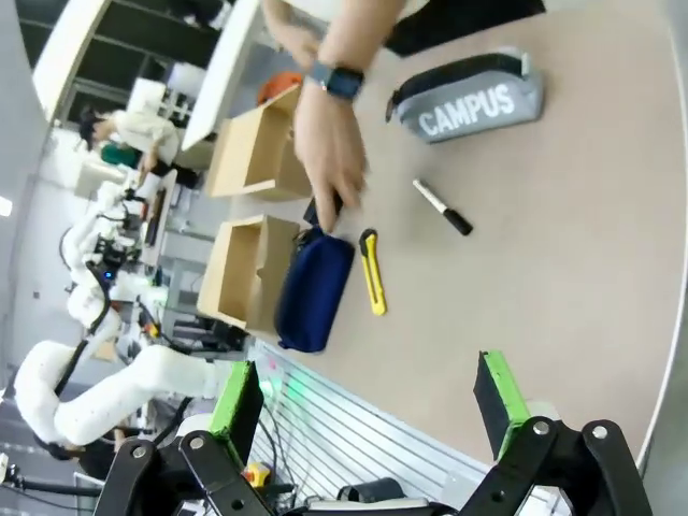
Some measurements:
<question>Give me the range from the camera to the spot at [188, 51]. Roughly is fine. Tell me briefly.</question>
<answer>It's roughly 546 cm from the lens.</answer>
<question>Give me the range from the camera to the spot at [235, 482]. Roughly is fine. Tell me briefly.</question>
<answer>It's roughly 8 cm from the lens.</answer>
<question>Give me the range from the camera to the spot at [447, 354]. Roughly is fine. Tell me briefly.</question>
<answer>It's roughly 48 cm from the lens.</answer>
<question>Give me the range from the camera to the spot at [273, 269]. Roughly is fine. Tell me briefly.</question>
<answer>It's roughly 80 cm from the lens.</answer>
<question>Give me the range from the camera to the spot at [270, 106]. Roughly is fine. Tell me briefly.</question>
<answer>It's roughly 92 cm from the lens.</answer>
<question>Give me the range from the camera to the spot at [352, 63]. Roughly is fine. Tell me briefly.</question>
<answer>It's roughly 40 cm from the lens.</answer>
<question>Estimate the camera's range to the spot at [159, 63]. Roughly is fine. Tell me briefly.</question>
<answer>Depth: 532 cm.</answer>
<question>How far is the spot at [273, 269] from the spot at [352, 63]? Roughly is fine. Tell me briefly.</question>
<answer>Estimated: 49 cm.</answer>
